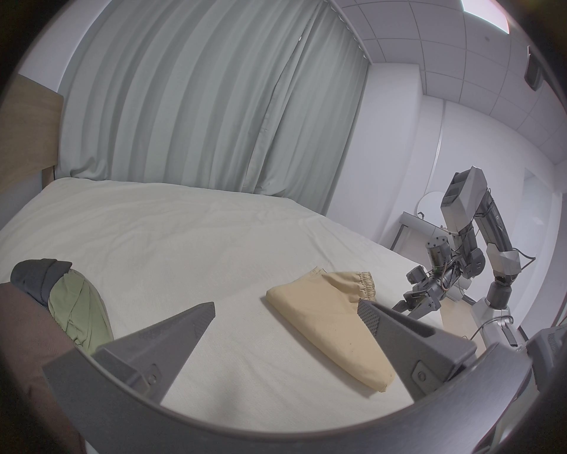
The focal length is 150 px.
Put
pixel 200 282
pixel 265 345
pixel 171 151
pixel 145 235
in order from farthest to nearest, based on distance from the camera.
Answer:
1. pixel 171 151
2. pixel 145 235
3. pixel 200 282
4. pixel 265 345

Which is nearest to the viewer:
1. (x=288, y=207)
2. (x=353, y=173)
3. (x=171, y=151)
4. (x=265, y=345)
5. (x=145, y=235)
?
(x=265, y=345)

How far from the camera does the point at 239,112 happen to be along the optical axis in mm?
951

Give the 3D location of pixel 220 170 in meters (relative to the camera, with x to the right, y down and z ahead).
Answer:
(-0.485, -0.439, 1.091)

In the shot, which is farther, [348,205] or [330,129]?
[348,205]

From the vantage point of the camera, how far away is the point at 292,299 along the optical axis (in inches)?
10.40

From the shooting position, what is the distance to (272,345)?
7.76 inches

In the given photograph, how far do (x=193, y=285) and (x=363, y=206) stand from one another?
2131mm

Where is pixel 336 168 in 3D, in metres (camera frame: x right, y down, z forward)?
(0.735, -0.811, 1.979)

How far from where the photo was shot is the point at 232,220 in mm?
611

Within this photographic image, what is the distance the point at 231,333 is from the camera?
0.640 ft

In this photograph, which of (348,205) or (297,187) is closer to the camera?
(297,187)

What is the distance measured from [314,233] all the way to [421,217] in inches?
90.97

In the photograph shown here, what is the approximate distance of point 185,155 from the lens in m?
0.85

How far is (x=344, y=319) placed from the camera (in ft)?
0.79

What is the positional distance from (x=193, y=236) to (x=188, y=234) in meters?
0.02

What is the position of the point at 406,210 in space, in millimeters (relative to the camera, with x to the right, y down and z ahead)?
(1967, -273, 2030)

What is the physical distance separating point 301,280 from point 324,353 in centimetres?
15.2

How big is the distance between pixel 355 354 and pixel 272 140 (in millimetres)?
1431

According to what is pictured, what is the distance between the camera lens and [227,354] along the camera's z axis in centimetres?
16.4

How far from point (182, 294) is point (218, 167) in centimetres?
106.4

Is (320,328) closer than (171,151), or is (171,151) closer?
(320,328)

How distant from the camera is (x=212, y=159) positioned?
980mm
